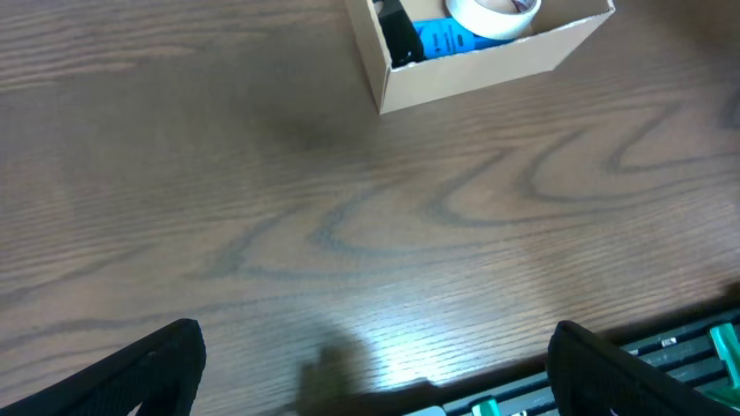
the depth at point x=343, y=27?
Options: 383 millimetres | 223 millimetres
383 millimetres
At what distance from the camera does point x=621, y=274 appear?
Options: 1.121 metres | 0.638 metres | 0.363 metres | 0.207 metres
0.363 metres
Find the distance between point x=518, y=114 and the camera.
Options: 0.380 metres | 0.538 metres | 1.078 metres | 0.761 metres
0.380 metres
